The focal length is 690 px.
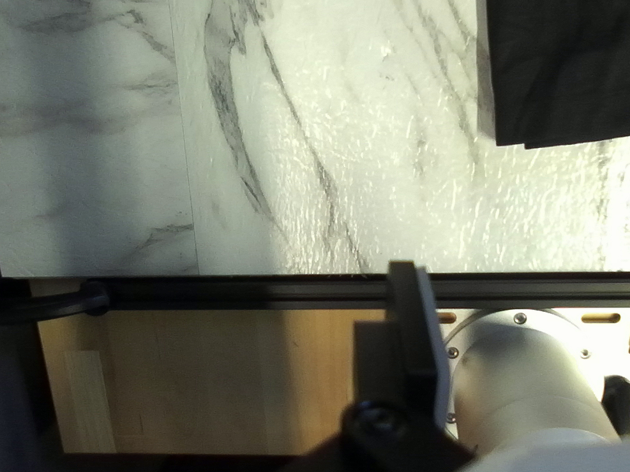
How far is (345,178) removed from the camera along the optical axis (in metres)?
0.493

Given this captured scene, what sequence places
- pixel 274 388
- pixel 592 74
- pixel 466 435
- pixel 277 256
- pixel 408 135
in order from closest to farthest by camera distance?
1. pixel 466 435
2. pixel 592 74
3. pixel 408 135
4. pixel 277 256
5. pixel 274 388

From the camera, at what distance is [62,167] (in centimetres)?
51.5

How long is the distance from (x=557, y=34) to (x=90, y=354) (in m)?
0.422

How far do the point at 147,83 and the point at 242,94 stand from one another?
0.220 ft

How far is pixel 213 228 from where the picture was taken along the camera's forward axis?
1.689 ft

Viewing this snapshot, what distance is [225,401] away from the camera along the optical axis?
561 mm

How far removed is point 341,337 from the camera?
1.751 ft

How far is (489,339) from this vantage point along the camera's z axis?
0.476m

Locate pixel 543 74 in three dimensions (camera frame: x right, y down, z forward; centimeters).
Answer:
(14.4, -10.1, 44.2)

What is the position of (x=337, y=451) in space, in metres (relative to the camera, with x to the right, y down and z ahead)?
(0.003, 0.032, 0.100)

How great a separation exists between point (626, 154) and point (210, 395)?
0.362m

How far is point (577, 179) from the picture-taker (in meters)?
0.474

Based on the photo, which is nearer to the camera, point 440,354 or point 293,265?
point 440,354

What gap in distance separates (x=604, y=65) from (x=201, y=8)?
26.3 centimetres

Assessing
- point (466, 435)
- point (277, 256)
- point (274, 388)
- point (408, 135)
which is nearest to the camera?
point (466, 435)

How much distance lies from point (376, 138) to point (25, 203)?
0.874 ft

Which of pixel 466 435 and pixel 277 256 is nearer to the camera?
pixel 466 435

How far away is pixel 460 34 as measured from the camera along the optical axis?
0.459m

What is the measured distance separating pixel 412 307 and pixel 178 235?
1.362 feet

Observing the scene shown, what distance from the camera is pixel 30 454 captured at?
60.5 cm

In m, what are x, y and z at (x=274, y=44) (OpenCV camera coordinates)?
(-0.027, -0.128, 0.476)

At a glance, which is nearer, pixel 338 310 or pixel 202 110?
pixel 202 110
